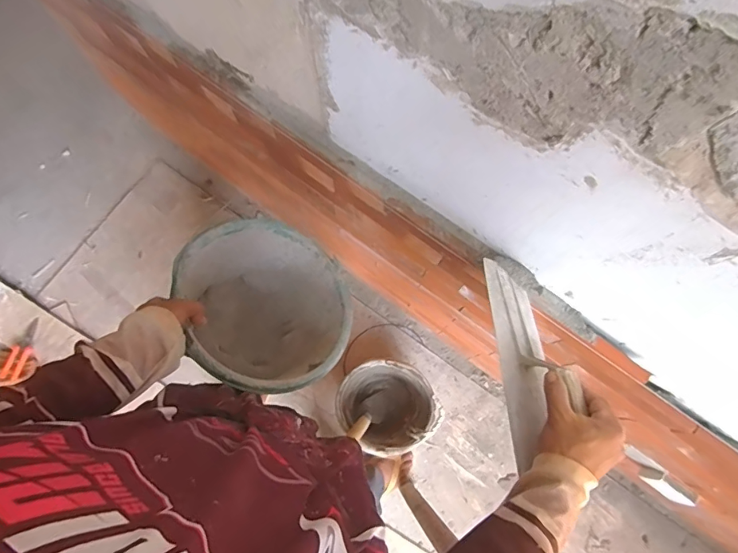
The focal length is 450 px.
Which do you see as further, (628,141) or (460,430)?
(460,430)

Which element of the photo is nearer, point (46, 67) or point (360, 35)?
point (360, 35)

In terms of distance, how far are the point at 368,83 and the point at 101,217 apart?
4.299 ft

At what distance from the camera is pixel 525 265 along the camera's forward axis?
2.165ft

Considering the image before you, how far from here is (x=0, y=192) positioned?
1.561 metres

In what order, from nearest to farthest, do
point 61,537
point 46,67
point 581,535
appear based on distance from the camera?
point 61,537 < point 581,535 < point 46,67

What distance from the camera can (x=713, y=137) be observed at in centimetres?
34.3

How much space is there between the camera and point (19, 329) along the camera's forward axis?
1.387 metres

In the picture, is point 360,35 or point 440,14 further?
point 360,35

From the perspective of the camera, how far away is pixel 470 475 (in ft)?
4.260

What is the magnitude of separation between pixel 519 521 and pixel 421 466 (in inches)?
37.86

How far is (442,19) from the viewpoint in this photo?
38.4 cm

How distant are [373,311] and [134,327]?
3.188 feet

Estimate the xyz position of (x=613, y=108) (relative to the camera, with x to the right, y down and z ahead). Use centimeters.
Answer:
(18.9, -13.0, 35.1)

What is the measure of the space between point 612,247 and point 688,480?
2.443 feet

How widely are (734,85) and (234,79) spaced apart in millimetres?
705

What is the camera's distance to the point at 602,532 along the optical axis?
1264mm

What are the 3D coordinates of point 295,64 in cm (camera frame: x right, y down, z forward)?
(-9.9, -28.4, 61.0)

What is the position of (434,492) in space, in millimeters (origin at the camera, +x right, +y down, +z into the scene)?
(191, 629, 1325)

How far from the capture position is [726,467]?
705mm

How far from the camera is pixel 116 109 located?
5.092 feet

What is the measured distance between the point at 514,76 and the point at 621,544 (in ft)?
4.540

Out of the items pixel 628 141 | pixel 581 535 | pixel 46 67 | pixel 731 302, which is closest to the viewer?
pixel 628 141
